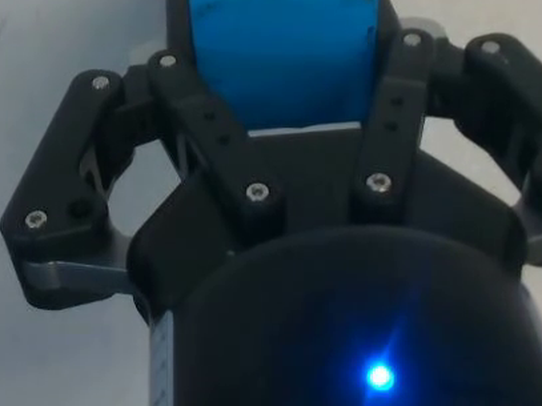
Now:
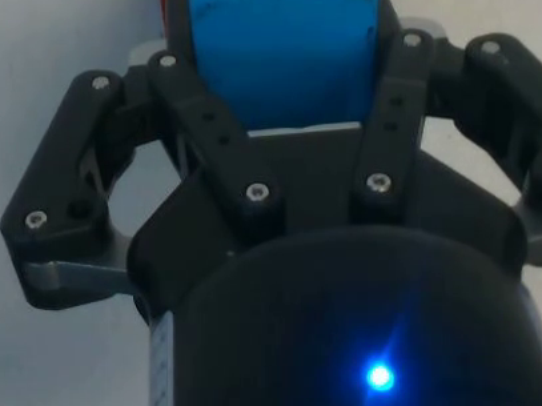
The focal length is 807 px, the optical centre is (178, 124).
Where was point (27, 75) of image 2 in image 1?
[54, 24]
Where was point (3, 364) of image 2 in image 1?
[17, 312]
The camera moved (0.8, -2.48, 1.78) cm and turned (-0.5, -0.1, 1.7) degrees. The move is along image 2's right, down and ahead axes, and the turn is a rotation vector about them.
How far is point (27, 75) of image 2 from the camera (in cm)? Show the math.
Match in image 1: (54, 24)
Lens distortion: small
With the camera's turn undone = (54, 24) rotated by (0.5, 0.1, -1.7) degrees = (52, 21)
Shift in y = 21 - 75 = -54 px
Pixels from centre = 21 - 124 = -103 px
Depth = (focal length * move down - pixels from centre * move ahead) / shift = (807 * (-2.48) - (-103) * 1.78) / (-54) = (-2001.36 - (-183.34)) / (-54) = -1818.02 / (-54) = 33.7 cm
